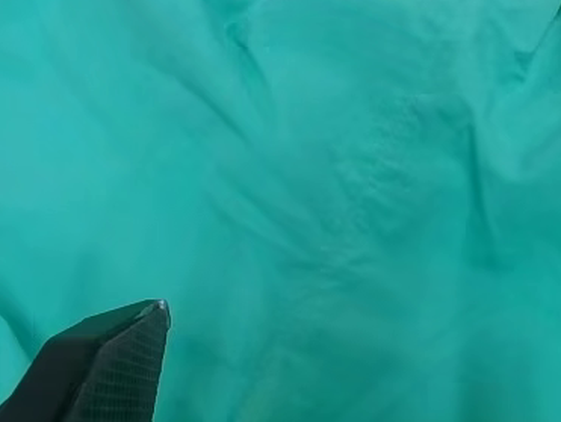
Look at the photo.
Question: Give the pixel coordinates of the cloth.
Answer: x=369, y=201

